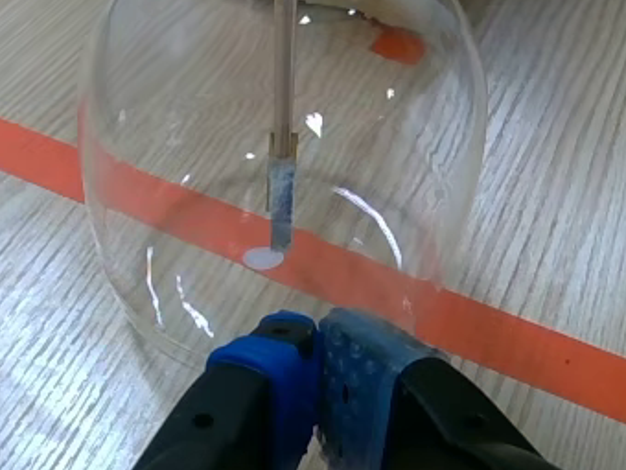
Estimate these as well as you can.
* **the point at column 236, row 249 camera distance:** 8 in
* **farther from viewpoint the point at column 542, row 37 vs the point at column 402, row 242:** The point at column 542, row 37
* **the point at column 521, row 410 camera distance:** 7 in
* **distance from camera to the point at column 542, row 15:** 12 in
